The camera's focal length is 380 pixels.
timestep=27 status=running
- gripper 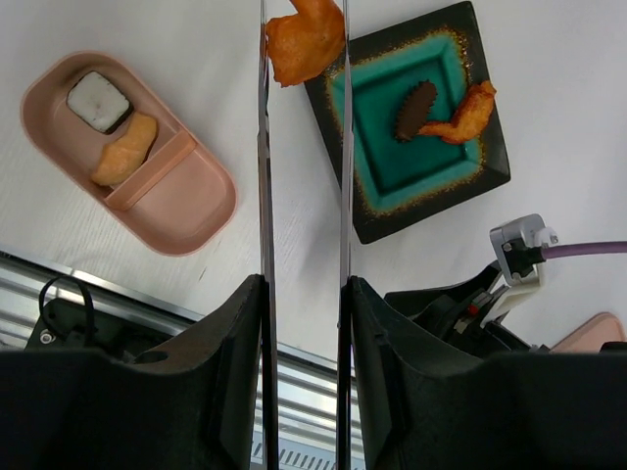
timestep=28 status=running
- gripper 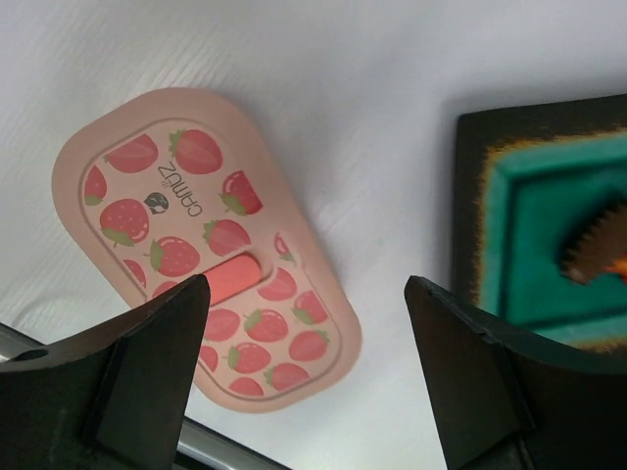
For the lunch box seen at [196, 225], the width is 0.10 m.
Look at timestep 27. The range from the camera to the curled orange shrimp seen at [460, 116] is 0.43 m.
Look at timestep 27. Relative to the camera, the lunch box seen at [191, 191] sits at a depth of 0.38 m.
